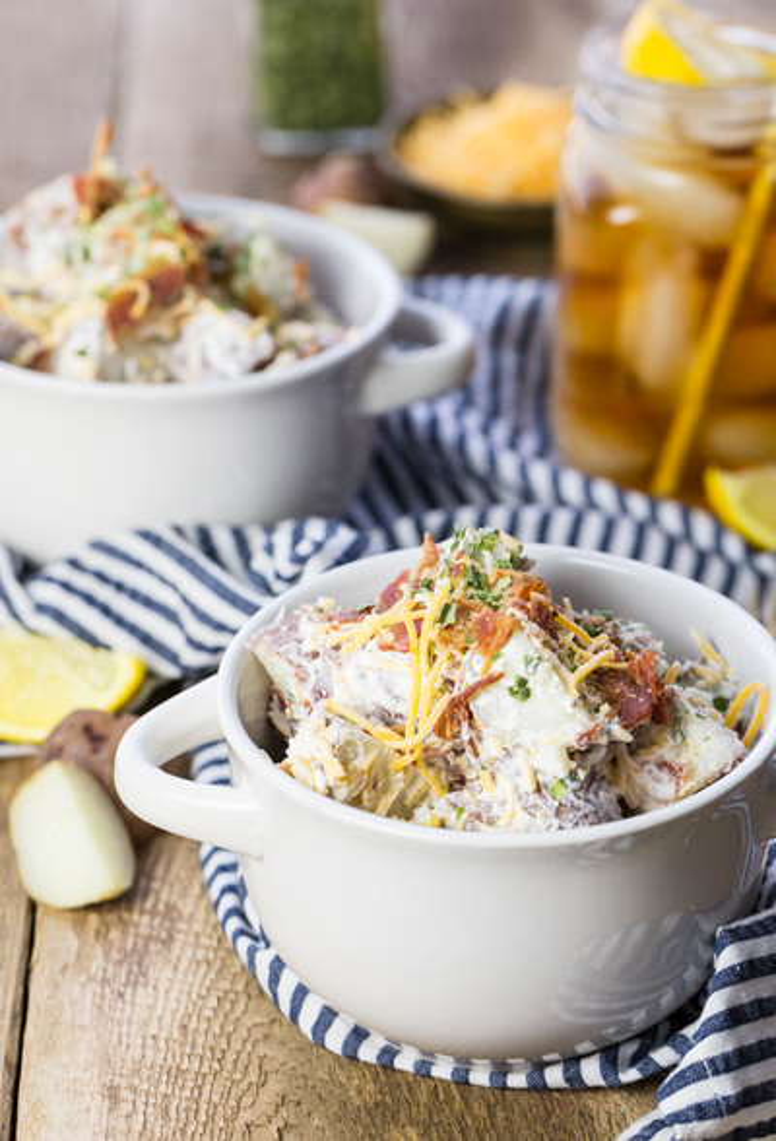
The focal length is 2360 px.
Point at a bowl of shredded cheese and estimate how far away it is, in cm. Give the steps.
Location: (484, 154)
Endpoints: (379, 163), (561, 146)
Apparent size = sqrt((561 - 379)**2 + (163 - 146)**2) = 183 px
Physical size ~ 7.2 cm
Depth = focal length * physical size / apparent size = 2360 * 7.2 / 183 = 92.9 cm
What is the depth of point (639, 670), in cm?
54.2
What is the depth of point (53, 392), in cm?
66.2
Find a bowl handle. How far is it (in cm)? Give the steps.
Location: (177, 792)
Endpoints: (148, 713), (257, 858)
Apparent size = sqrt((257 - 148)**2 + (858 - 713)**2) = 181 px
Physical size ~ 4.1 cm
Depth = focal length * physical size / apparent size = 2360 * 4.1 / 181 = 53.5 cm
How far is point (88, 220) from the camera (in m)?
0.714
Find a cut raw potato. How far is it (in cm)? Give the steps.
Location: (68, 839)
Endpoints: (39, 769), (96, 901)
Apparent size = sqrt((96 - 39)**2 + (901 - 769)**2) = 144 px
Physical size ~ 3.7 cm
Depth = focal length * physical size / apparent size = 2360 * 3.7 / 144 = 60.6 cm
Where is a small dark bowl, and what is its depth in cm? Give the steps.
Location: (449, 198)
Endpoints: (379, 144), (548, 233)
Apparent size = sqrt((548 - 379)**2 + (233 - 144)**2) = 191 px
Physical size ~ 7.4 cm
Depth = focal length * physical size / apparent size = 2360 * 7.4 / 191 = 91.4 cm
